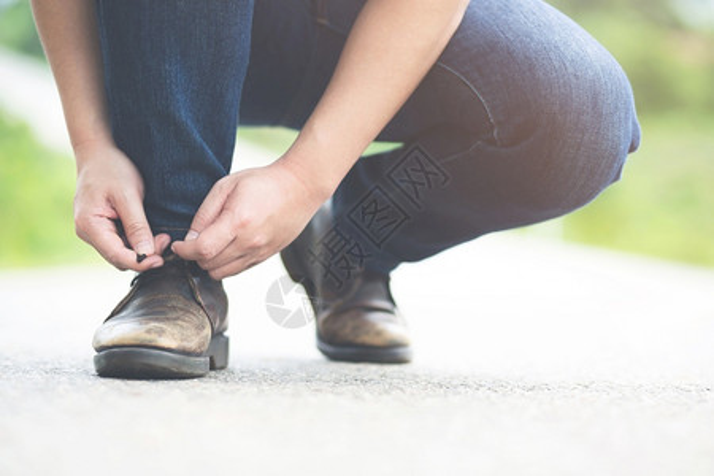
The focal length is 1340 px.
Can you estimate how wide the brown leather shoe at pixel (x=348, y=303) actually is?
The brown leather shoe at pixel (x=348, y=303) is roughly 0.10 m across.
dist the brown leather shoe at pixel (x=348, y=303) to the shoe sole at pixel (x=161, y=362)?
The estimated distance from the shoe sole at pixel (x=161, y=362) to the brown leather shoe at pixel (x=348, y=303) is 0.39 m.
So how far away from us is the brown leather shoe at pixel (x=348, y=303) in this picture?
In this image, the depth of the brown leather shoe at pixel (x=348, y=303) is roughly 1.50 m.
